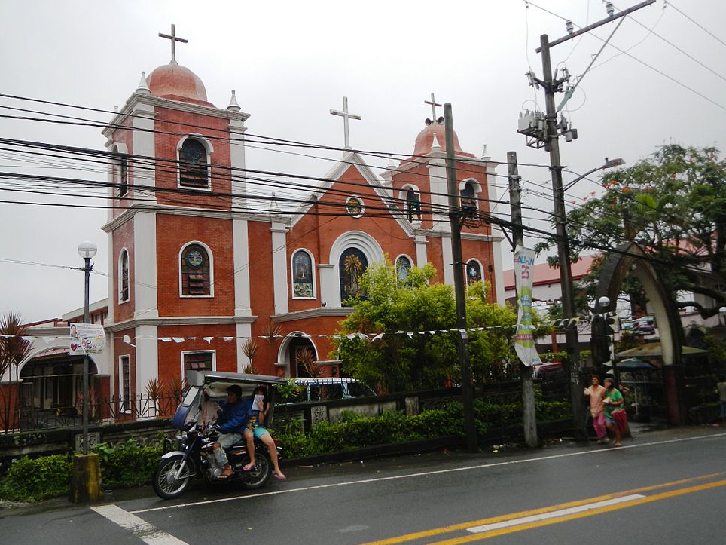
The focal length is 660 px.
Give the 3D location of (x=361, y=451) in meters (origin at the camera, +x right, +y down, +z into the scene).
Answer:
(-0.04, 3.89, 14.26)

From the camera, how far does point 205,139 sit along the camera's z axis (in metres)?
26.4

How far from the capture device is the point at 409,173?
113 ft

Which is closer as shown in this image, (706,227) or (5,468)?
(5,468)

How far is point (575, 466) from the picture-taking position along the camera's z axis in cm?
1187

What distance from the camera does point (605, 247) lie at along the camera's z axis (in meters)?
17.8

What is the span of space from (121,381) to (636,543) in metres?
22.9

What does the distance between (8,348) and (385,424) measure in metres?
7.87

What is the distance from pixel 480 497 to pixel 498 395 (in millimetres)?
9034

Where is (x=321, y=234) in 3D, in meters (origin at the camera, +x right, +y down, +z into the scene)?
(-1.85, -1.67, 29.08)

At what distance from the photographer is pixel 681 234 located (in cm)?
2668

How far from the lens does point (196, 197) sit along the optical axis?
2641cm

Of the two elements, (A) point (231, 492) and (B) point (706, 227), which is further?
(B) point (706, 227)

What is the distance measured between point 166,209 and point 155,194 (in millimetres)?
1237

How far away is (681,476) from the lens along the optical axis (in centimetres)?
1016

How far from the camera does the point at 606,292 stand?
18.7m

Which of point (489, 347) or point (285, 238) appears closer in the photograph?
point (489, 347)

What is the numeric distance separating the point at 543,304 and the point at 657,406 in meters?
6.24

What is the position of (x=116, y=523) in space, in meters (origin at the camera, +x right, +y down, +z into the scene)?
(-3.12, 3.17, 8.29)

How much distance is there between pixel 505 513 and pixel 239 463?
4463 millimetres

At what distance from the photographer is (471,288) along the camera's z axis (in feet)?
68.2

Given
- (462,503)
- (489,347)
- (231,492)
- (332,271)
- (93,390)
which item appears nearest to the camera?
(462,503)

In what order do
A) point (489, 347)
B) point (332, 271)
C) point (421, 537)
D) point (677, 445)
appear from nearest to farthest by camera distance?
point (421, 537), point (677, 445), point (489, 347), point (332, 271)
